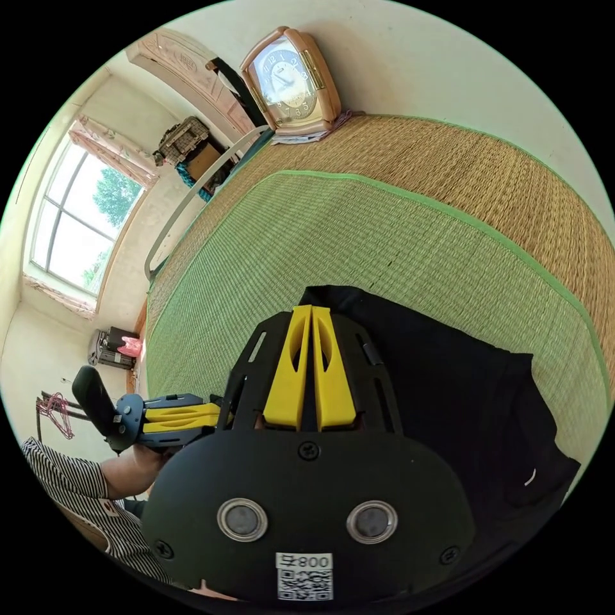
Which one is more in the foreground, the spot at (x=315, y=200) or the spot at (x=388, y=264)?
spot at (x=388, y=264)

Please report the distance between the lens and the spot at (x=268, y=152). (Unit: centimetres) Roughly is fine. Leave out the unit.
44

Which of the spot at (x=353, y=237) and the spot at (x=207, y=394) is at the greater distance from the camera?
spot at (x=207, y=394)

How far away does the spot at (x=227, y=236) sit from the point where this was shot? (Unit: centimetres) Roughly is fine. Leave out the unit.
34

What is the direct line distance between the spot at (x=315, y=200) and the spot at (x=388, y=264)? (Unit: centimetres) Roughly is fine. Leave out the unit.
16

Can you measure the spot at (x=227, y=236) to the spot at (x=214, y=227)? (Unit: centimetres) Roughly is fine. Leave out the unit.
11

